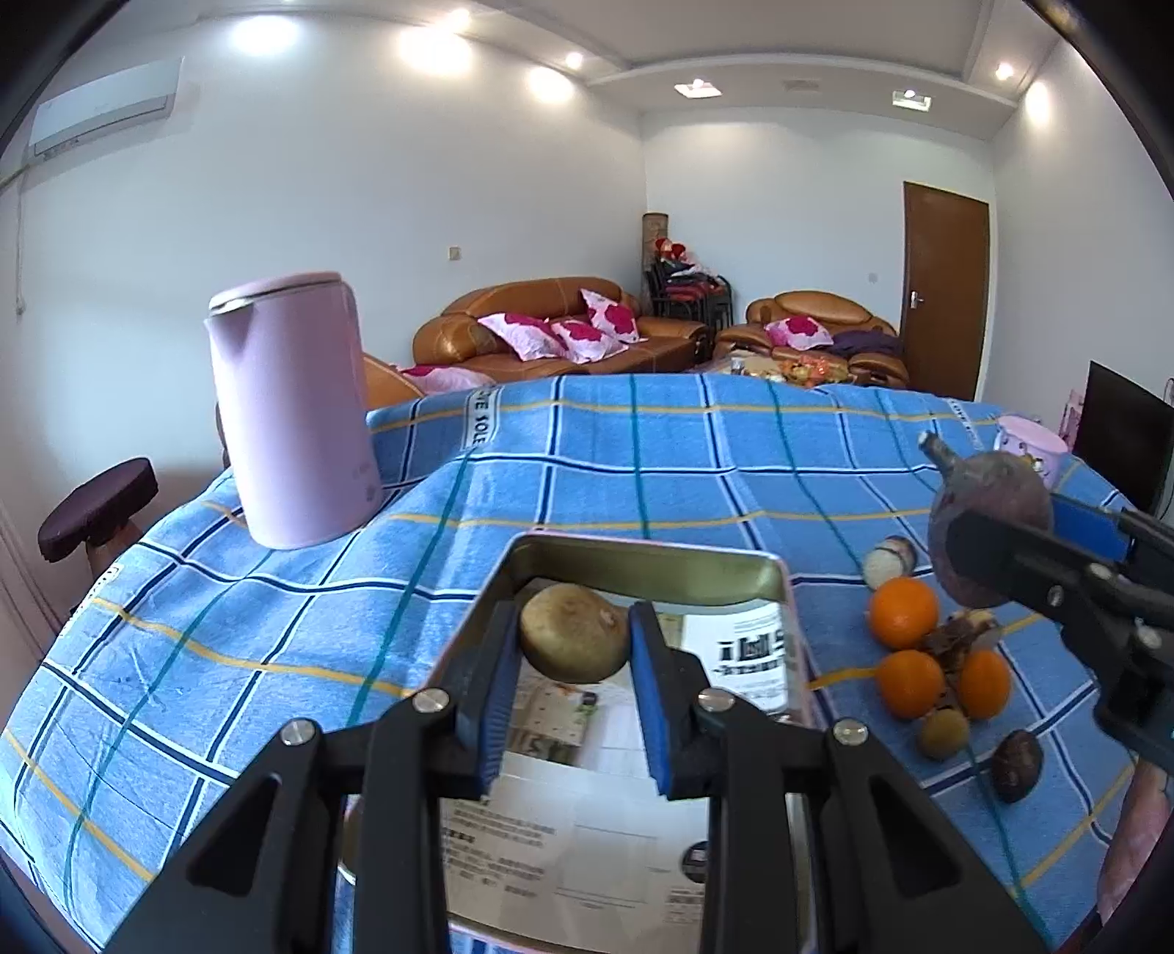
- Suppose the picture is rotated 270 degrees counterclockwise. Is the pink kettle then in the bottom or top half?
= top
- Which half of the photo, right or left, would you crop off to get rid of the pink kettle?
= left
